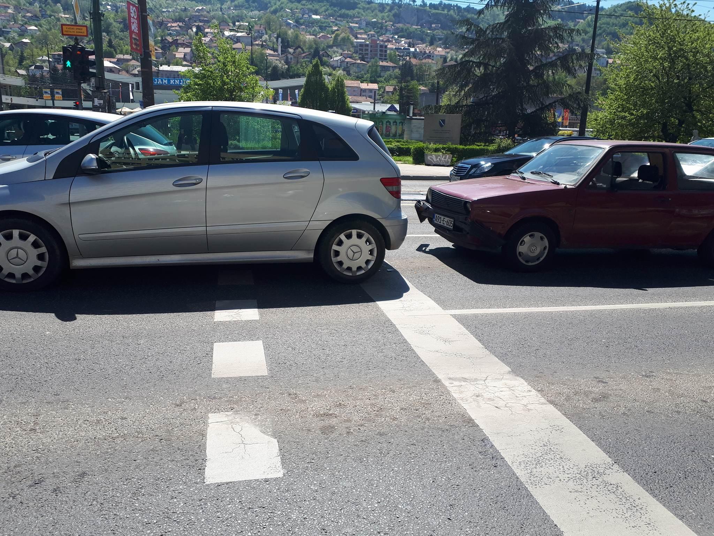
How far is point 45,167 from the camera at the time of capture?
6.10 m

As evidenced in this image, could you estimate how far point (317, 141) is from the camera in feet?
21.6

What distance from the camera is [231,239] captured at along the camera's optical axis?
6410 millimetres

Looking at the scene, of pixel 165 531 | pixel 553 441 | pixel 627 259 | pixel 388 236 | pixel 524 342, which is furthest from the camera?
pixel 627 259

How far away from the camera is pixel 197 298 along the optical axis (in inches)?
247

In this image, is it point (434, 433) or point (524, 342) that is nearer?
point (434, 433)

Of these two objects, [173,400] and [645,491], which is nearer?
[645,491]

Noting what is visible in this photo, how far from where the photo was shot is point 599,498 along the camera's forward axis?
3.24 metres

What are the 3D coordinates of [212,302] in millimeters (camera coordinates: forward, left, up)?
(6156, 1360, -320)

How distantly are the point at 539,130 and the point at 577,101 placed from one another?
8.68ft

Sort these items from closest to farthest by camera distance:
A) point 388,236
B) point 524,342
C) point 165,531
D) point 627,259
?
point 165,531 < point 524,342 < point 388,236 < point 627,259

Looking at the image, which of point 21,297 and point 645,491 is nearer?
point 645,491

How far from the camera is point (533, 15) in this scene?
38.8 metres

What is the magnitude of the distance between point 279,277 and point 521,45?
3629cm

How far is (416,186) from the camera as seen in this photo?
18.7 m

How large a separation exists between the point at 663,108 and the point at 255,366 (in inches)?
1216

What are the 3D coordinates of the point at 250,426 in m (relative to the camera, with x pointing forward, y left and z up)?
(3.80, 0.62, -0.92)

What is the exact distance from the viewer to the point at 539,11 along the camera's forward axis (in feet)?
127

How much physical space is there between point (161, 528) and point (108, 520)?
0.25 m

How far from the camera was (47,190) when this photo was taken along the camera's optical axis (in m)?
6.04

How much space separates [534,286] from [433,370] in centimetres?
294

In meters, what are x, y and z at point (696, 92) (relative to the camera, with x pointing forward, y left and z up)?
(30.56, -15.87, 8.20)

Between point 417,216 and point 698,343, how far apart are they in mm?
5942
